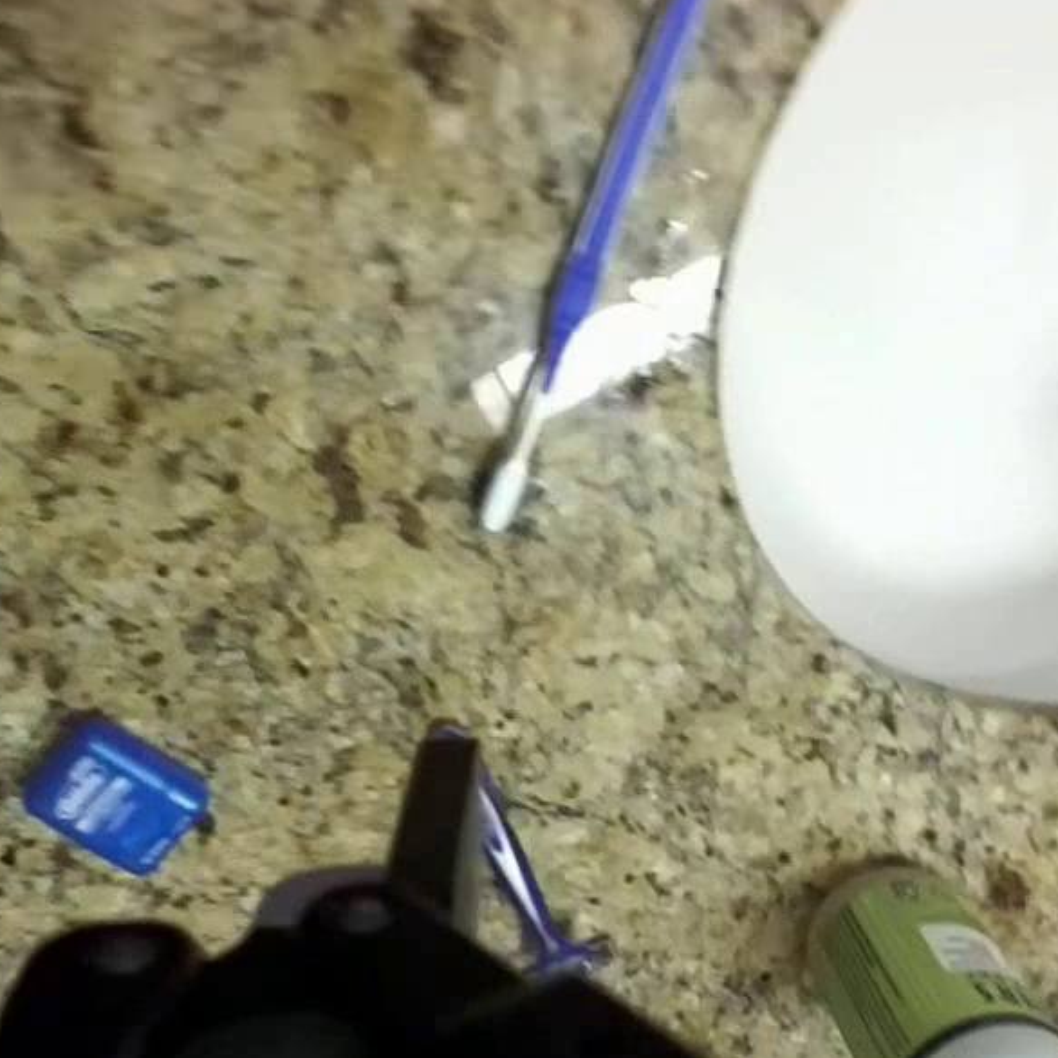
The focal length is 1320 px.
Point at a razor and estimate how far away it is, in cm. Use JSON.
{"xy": [511, 863], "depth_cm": 50.3}
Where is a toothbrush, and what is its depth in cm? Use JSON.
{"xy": [609, 212], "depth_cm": 41.1}
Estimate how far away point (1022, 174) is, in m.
0.441
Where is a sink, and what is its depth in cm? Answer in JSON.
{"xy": [988, 347], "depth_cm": 46.8}
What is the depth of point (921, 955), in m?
0.480
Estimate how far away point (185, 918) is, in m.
0.495
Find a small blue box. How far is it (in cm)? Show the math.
Position in the image: (116, 795)
Edges: (45, 753), (184, 838)
Span in the image = sqrt((184 - 45)^2 + (838 - 753)^2) = 163 px
Actual span ≈ 5.4 cm
Distance from the camera = focal length * actual span / span in the image = 1320 * 5.4 / 163 = 43.7 cm
